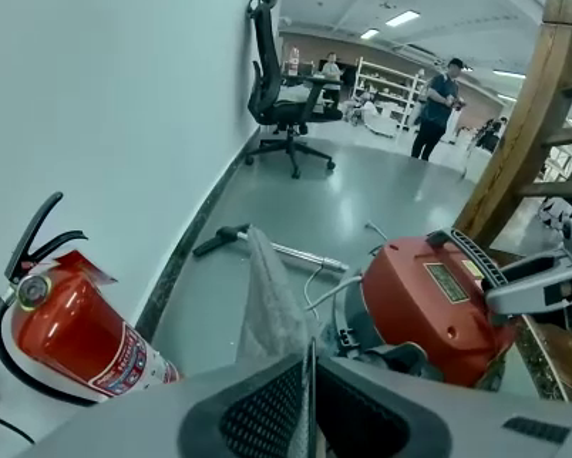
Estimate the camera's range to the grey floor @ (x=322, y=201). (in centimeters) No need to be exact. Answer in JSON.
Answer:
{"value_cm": 124}
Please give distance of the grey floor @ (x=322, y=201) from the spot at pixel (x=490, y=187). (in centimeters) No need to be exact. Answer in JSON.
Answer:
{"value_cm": 85}
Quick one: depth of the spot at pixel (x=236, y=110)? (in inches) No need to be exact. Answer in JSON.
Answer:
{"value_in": 51}
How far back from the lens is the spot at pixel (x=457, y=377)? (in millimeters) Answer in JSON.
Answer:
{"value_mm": 152}
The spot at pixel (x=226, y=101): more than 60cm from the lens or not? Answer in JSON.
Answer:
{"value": true}
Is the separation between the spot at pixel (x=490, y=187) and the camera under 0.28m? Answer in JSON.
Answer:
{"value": false}
